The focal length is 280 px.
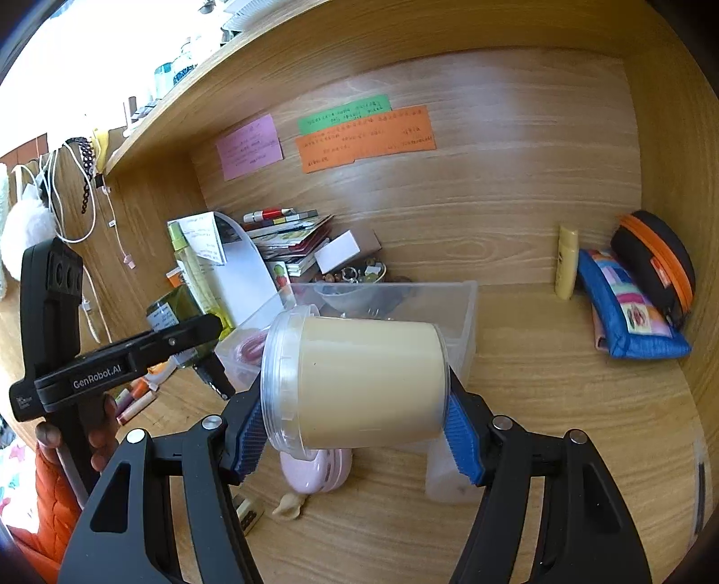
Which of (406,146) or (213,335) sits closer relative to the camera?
(213,335)

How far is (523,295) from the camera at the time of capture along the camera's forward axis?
33.9 centimetres

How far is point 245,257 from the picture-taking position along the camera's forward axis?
14.24 inches

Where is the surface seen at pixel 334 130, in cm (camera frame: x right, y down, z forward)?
(-3.1, -24.0, 34.5)

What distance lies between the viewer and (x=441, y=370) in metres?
0.094

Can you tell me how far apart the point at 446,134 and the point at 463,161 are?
4.1cm

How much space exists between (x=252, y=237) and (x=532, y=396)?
1.363 feet

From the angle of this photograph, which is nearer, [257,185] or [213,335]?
[213,335]

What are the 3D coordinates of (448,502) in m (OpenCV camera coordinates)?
(0.068, 0.148, 0.152)

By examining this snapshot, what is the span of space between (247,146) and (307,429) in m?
0.472

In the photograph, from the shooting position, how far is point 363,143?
13.55 inches

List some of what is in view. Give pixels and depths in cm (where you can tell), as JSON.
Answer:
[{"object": "yellow tube", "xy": [566, 263], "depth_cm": 27.4}, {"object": "bin", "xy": [467, 309]}]

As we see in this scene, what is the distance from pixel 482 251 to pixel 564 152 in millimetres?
190

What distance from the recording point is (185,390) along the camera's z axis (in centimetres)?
33.3

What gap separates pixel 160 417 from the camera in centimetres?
29.0

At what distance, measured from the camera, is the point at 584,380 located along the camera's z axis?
0.194 meters

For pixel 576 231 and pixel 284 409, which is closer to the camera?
pixel 284 409

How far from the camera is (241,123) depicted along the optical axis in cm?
37.8
